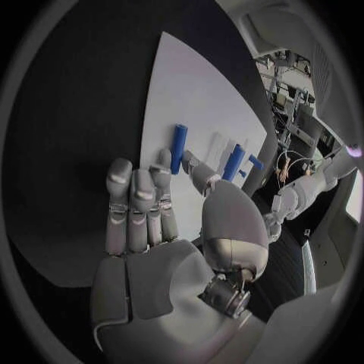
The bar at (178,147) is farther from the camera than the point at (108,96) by 1.9 inches.
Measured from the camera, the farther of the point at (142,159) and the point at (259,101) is the point at (259,101).
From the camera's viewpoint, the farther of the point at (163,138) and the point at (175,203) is the point at (175,203).
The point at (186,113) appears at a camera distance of 4.2 inches.
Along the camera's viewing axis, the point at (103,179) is 4.0 inches out.
